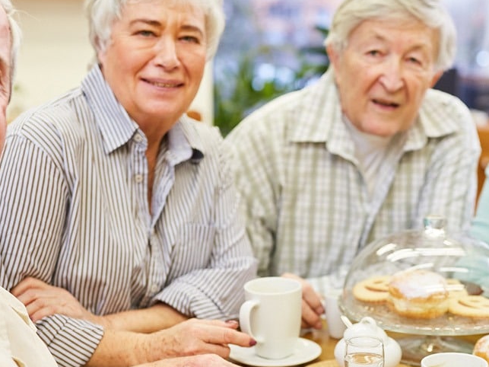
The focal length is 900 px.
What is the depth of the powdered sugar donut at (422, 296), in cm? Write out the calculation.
Edges: (389, 293), (448, 294)
True size ~ 10.6 cm
Size in pixels = sqrt((448 - 389)**2 + (294 - 293)**2) = 59 px
Distance = focal length * true size / size in pixels = 900 * 10.6 / 59 = 161.7 cm
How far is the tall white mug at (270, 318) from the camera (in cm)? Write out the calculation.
Edges: (270, 277), (270, 359)
True size ~ 14.4 cm
Size in pixels = 359 - 277 = 82 px
Distance = focal length * true size / size in pixels = 900 * 14.4 / 82 = 158.0 cm
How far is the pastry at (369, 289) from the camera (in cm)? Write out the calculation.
Edges: (352, 289), (389, 289)
True size ~ 7.0 cm
Size in pixels = 389 - 352 = 37 px
Distance = focal length * true size / size in pixels = 900 * 7.0 / 37 = 170.3 cm
